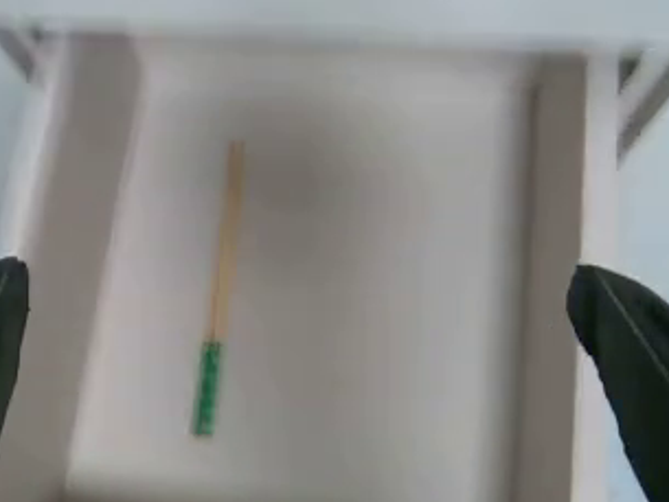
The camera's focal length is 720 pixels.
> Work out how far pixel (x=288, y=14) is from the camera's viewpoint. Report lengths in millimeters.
The depth is 359 millimeters.
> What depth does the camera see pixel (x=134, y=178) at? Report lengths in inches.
22.5 inches, roughly.
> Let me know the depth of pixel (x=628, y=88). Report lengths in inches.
Estimated at 16.6 inches.
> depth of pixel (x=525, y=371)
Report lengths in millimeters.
It's roughly 523 millimeters from the lens.
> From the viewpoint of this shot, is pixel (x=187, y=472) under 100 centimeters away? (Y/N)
Y.
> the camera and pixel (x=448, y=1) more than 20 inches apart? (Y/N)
N.
